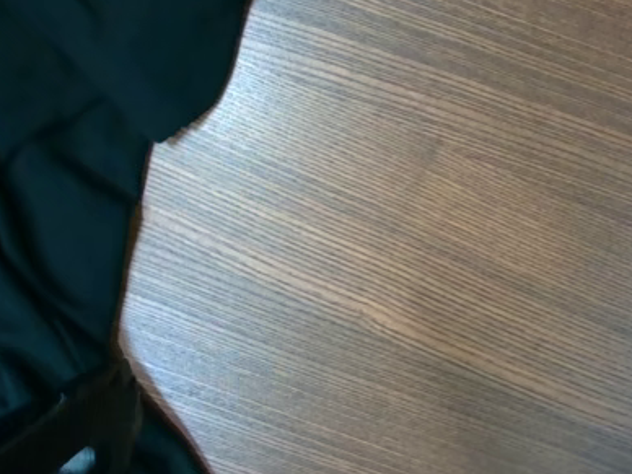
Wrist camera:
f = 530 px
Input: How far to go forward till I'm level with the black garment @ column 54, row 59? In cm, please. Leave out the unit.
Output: 18.1
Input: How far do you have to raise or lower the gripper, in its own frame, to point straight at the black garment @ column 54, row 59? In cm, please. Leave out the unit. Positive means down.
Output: -2.2
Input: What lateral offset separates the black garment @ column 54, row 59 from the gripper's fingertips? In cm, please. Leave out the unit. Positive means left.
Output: 16.2
